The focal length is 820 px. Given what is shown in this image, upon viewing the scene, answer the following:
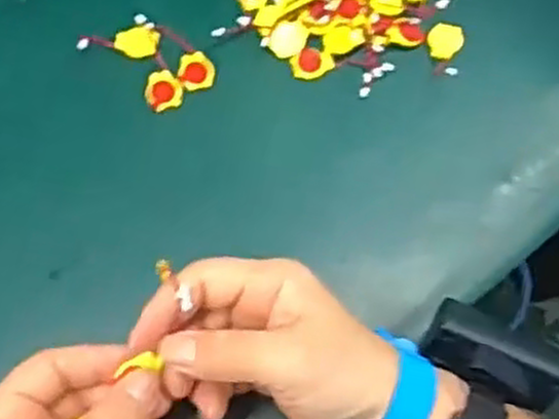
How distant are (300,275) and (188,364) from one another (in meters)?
0.07

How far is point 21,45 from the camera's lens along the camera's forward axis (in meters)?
0.50

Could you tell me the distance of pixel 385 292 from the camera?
47.2 centimetres

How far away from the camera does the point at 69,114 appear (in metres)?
0.50

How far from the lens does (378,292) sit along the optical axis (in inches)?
18.64

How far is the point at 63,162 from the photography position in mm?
500

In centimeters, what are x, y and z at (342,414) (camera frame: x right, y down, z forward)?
(2.8, 9.0, 35.6)

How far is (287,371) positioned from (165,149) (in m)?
0.20

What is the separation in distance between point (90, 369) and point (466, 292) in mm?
210

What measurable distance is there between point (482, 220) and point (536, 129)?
73 mm

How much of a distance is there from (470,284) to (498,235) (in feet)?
0.11

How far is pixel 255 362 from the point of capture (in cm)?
34.8

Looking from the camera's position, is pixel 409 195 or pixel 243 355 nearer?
pixel 243 355

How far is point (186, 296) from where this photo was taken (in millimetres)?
368

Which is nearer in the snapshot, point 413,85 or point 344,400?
point 344,400

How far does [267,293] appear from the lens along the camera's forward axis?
1.227 ft

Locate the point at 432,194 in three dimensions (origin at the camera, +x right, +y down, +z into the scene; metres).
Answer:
(0.090, -0.009, 0.479)

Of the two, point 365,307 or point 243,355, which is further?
point 365,307

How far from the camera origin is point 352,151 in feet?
1.62

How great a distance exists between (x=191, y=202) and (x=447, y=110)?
0.544 feet

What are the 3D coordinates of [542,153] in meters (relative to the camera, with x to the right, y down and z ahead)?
(0.157, -0.033, 0.484)
